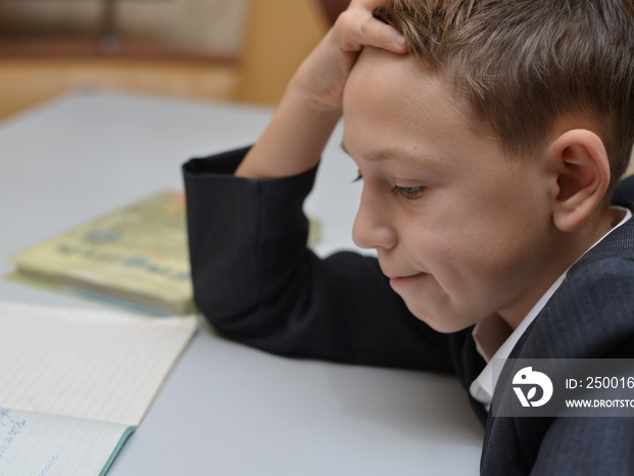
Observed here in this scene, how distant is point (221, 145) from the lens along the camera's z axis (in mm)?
1417

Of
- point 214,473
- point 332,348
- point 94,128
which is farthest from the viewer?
point 94,128

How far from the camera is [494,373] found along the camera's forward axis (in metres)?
0.60

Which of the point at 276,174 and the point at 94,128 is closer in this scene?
the point at 276,174

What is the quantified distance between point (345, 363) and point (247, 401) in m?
0.11

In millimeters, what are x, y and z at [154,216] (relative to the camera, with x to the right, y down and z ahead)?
(-211, -29, 1064)

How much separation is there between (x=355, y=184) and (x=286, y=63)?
2.90 ft

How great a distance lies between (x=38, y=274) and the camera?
883mm

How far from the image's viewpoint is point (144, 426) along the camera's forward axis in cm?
63

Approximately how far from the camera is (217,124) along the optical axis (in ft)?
5.12

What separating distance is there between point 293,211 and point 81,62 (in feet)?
5.26

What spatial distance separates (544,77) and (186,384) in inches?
15.3

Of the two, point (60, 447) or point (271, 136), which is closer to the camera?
point (60, 447)

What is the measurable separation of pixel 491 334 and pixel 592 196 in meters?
0.18

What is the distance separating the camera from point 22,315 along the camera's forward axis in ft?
2.61

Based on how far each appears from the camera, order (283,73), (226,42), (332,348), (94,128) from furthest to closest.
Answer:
(226,42) > (283,73) > (94,128) > (332,348)

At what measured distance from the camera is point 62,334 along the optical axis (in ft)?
2.50

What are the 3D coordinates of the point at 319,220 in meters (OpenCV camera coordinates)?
(0.00, -0.02, 1.09)

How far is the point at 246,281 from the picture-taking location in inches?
30.0

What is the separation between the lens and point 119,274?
2.84ft

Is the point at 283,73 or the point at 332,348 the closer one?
the point at 332,348

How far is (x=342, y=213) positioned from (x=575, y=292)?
648mm

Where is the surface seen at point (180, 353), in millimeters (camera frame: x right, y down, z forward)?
(-125, 105, 743)
